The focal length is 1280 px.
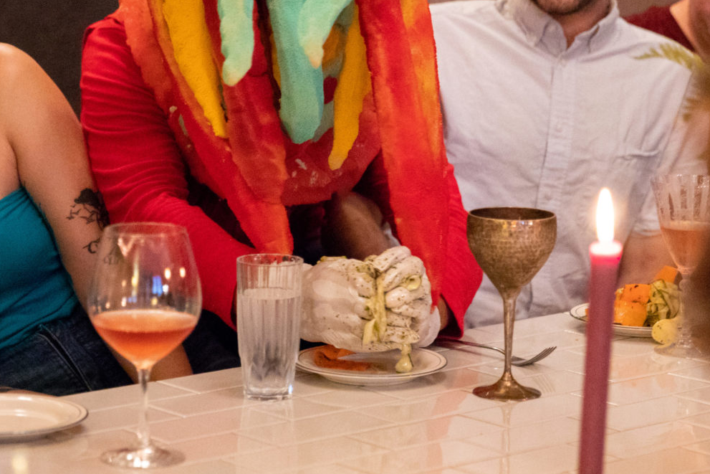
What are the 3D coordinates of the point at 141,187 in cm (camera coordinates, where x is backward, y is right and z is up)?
(-215, -36, 8)

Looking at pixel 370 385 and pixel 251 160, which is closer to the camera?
pixel 370 385

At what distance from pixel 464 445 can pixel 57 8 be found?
239cm

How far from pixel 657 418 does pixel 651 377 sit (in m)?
0.19

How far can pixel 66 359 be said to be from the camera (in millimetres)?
2255

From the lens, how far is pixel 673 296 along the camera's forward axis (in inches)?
75.2

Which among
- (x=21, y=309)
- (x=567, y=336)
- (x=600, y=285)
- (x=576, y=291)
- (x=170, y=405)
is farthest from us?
(x=576, y=291)

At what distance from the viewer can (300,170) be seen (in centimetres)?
207

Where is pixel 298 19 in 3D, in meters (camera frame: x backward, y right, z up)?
(-1.84, -0.08, 0.32)

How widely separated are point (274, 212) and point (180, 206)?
17 cm

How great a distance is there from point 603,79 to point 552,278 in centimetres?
47

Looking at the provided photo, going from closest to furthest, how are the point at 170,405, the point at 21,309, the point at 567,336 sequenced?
the point at 170,405 → the point at 567,336 → the point at 21,309

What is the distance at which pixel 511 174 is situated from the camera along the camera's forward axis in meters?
2.88

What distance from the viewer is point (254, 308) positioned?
5.16 ft

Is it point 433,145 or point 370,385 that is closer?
point 370,385

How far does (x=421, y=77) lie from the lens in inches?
77.7

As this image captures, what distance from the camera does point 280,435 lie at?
1.45m

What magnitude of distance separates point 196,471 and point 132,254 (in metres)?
0.24

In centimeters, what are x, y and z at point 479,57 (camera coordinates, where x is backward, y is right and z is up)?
(-293, 29, 41)

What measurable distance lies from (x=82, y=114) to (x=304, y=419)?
3.02ft

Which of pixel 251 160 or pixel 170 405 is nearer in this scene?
pixel 170 405

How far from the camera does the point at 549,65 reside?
2.90 metres

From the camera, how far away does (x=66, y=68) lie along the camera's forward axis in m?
3.51
